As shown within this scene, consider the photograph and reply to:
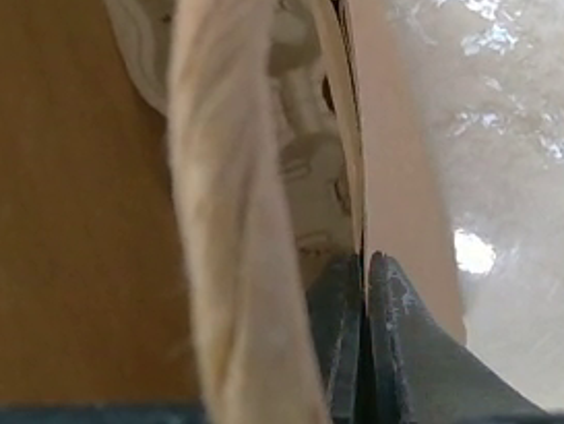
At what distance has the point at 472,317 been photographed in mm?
439

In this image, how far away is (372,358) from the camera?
95mm

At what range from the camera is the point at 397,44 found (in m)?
0.41

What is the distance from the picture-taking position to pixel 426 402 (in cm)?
7.9

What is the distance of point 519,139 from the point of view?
40.7cm

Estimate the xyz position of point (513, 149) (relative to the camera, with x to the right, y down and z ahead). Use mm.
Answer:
(119, -32, 409)

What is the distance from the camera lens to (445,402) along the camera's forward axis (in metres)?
0.08

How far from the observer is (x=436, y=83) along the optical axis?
1.334 feet

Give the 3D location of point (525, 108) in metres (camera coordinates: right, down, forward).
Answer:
(0.124, -0.053, 0.402)

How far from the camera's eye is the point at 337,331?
101 mm

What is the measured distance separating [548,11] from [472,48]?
0.137ft

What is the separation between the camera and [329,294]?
0.385 feet

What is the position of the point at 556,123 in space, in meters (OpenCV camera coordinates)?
(0.140, -0.045, 0.401)
